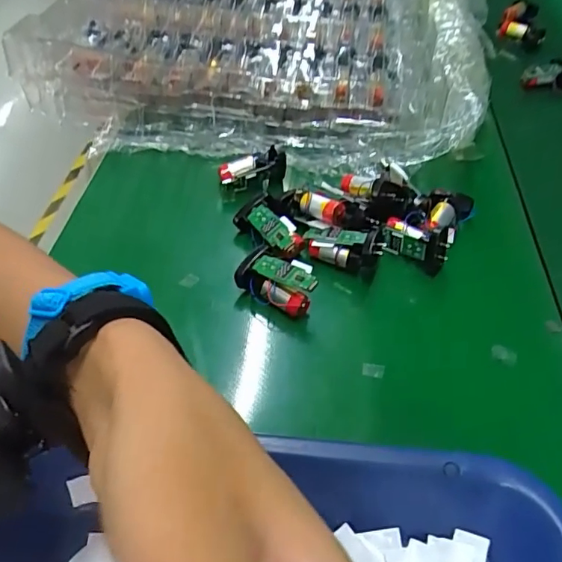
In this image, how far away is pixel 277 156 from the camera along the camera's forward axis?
1.311 ft

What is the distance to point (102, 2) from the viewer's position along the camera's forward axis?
423 mm

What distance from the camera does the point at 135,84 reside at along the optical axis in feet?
1.289

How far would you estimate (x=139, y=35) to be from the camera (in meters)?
0.444

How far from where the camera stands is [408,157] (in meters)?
0.404

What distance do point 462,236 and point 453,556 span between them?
21.4 cm

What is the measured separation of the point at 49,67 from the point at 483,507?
40.3cm

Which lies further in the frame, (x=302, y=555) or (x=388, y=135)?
(x=388, y=135)

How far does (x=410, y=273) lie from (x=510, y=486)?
0.161m

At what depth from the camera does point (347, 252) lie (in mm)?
343

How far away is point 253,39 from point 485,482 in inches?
15.20

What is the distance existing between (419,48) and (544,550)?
35.8cm

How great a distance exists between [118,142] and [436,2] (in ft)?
1.196

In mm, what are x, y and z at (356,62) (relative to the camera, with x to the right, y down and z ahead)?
(63, -183, 439)

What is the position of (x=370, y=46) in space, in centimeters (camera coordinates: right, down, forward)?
(7.6, -20.0, 44.6)

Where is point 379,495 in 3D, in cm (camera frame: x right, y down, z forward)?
(4.4, 9.7, 23.6)

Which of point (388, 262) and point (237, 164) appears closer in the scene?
point (388, 262)

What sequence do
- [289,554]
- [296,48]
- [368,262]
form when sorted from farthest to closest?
[296,48]
[368,262]
[289,554]

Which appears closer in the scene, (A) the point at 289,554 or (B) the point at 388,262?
(A) the point at 289,554

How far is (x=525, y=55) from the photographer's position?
0.599 meters

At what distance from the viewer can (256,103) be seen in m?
0.392

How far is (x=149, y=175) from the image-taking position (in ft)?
1.414

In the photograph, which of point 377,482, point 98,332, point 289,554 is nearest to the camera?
point 289,554
